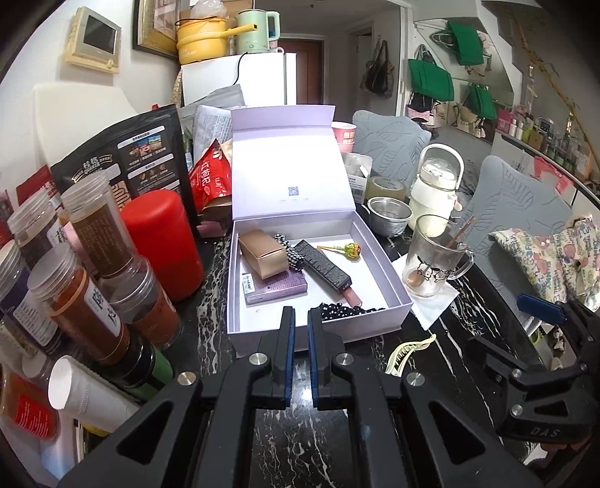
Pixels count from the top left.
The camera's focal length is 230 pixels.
depth check: point (260, 96) vs point (249, 182), which is farther
1. point (260, 96) 2. point (249, 182)

1

depth check: point (123, 298) vs point (205, 168), which is farther
1. point (205, 168) 2. point (123, 298)

1

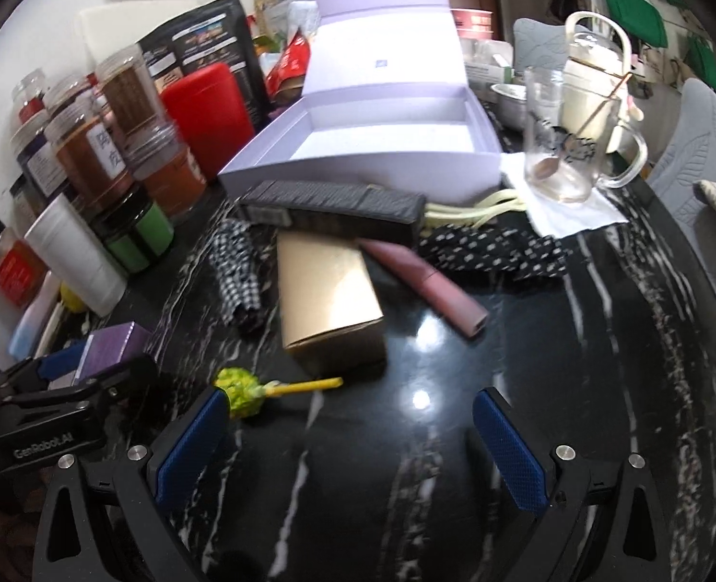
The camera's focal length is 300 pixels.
depth check: point (257, 82) vs point (150, 315), which is farther
1. point (257, 82) 2. point (150, 315)

1

depth check: point (440, 135) vs point (317, 416), which is farther
1. point (440, 135) 2. point (317, 416)

1

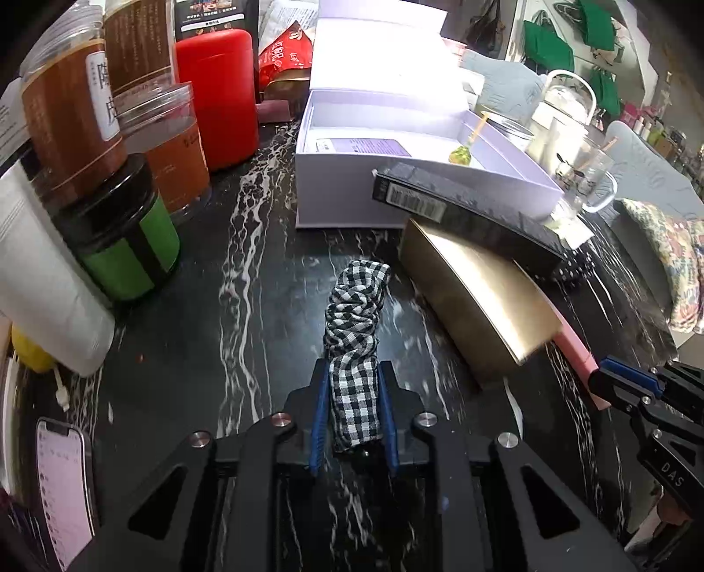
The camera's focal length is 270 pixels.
depth check: point (405, 421) vs point (474, 254), which is farther
1. point (405, 421) 2. point (474, 254)

2

depth check: point (504, 309) vs point (564, 287), which is farther
1. point (564, 287) 2. point (504, 309)

1

